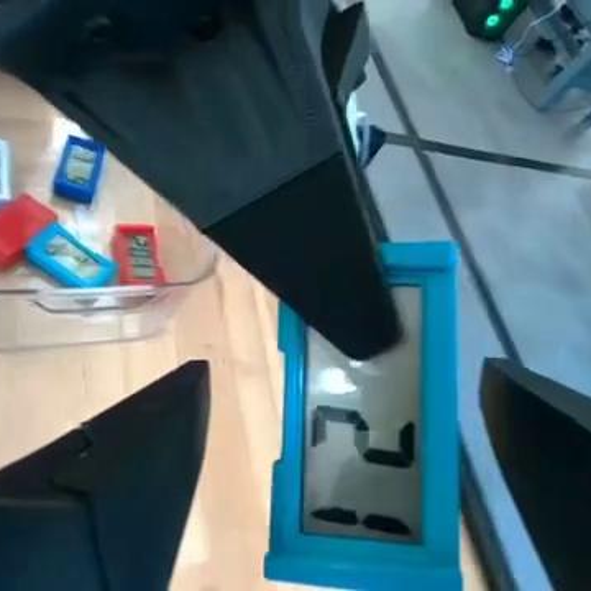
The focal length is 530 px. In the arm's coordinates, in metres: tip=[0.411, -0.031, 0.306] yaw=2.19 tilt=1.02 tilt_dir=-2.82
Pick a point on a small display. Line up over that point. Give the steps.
Small display: at (357, 444)
Where the gripper would land: (353, 383)
Error right in the image ~ -0.001 m
Error up in the image ~ -0.013 m
Image right, in the arm's axes = (cos(yaw), sin(yaw)) = (cos(2.19), sin(2.19)) = (-0.580, 0.814)
Image up, in the arm's axes = (-sin(yaw), cos(yaw)) = (-0.814, -0.580)
Move = error right * image right + error up * image up = -0.001 * (-0.580, 0.814) + (-0.013) * (-0.814, -0.580) = (0.011, 0.007) m
Target = tip + move = (0.411, -0.031) + (0.011, 0.007) = (0.422, -0.024) m
Distance to move = sqrt(0.011**2 + 0.007**2) = 0.013 m
Lined up already (within 0.02 m)? 0.013 < 0.02, so yes
